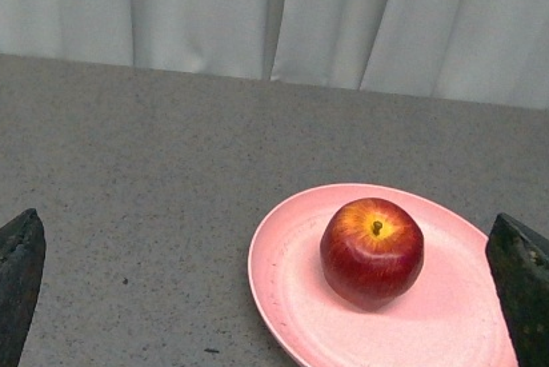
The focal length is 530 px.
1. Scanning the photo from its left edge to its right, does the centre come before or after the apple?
Before
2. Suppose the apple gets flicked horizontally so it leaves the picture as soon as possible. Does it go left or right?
Right
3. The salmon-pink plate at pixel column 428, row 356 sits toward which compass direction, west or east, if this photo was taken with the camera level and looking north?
East
